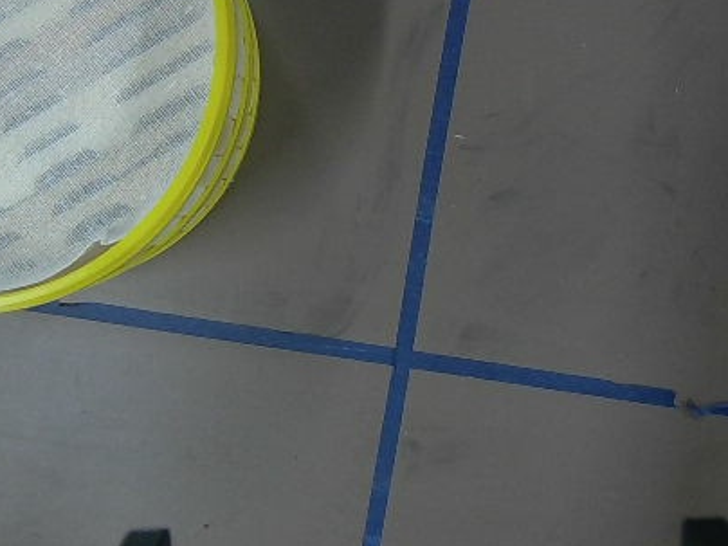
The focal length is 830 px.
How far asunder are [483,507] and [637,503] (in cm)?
8.6

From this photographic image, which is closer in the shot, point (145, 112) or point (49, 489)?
point (145, 112)

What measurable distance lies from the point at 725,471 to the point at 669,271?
0.118 meters

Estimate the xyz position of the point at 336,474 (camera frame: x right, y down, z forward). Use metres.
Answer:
(-0.015, 0.111, 0.467)

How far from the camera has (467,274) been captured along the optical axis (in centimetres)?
45.7

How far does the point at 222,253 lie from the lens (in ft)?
1.484

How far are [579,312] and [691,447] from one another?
3.93 inches

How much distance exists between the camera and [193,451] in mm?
464

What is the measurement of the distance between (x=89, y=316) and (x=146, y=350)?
36 millimetres

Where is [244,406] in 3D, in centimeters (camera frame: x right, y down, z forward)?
(-6.6, 7.3, 46.2)

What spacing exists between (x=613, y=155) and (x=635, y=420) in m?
0.148

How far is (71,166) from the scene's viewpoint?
358 millimetres

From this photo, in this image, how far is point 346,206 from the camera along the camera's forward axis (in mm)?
451

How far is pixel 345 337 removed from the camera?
45.9 cm

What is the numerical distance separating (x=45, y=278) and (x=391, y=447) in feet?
0.693

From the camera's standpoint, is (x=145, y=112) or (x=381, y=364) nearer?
(x=145, y=112)

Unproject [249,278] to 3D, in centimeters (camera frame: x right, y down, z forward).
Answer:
(-6.2, 0.3, 45.4)

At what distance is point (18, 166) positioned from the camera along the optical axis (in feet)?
1.173

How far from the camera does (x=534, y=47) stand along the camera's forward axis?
44.4 centimetres

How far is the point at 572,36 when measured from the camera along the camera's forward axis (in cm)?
44.4
